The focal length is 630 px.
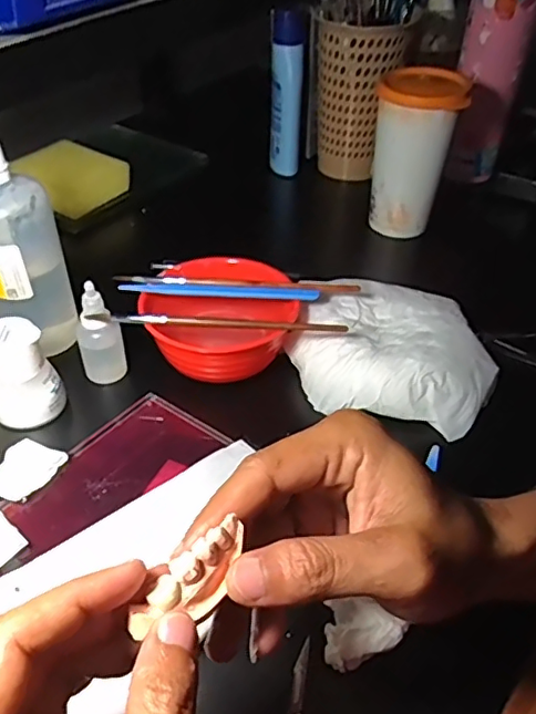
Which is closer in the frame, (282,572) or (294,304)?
(282,572)

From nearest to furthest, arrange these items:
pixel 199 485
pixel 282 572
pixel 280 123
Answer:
pixel 282 572 → pixel 199 485 → pixel 280 123

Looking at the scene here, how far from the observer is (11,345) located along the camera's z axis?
1.295 feet

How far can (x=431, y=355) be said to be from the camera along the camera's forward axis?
42.6cm

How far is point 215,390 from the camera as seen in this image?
0.464m

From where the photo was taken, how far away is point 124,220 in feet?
2.119

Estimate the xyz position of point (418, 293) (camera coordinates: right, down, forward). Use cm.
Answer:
(11.1, -4.4, 48.4)

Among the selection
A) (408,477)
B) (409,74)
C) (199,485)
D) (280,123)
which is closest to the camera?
(408,477)

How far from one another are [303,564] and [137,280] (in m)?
0.304

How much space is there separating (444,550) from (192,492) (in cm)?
18.8

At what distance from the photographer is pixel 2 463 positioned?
1.264ft

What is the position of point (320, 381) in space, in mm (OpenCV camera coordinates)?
(36, 19, 432)

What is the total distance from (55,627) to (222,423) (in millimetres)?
296

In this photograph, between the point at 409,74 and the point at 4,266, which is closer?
the point at 4,266

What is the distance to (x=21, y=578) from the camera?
1.033 ft

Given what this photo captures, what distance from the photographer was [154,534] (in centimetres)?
34.6

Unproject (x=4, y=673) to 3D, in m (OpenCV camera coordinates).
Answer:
(-0.075, 0.090, 0.163)

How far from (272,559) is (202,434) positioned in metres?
0.209

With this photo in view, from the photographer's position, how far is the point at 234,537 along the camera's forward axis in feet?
0.705

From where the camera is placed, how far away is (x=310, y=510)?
0.261m

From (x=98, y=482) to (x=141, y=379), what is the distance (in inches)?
4.40

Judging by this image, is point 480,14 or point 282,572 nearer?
point 282,572

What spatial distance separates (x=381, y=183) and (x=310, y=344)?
0.223 meters
